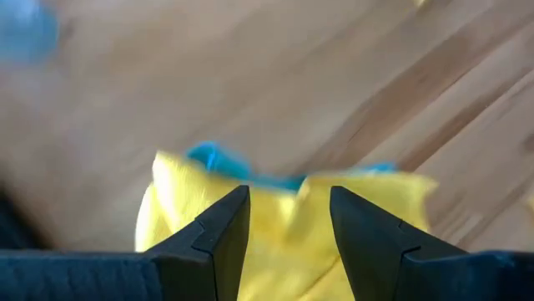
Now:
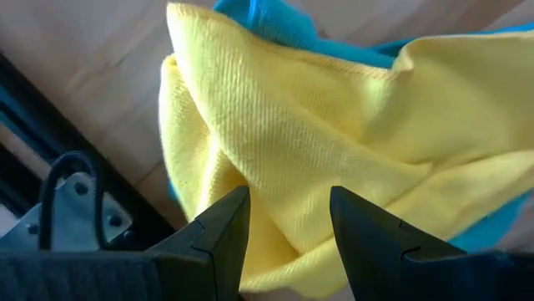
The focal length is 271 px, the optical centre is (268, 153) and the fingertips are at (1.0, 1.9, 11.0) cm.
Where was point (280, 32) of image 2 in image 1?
[230, 169]
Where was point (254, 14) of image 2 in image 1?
[213, 159]
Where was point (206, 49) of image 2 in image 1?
[182, 181]
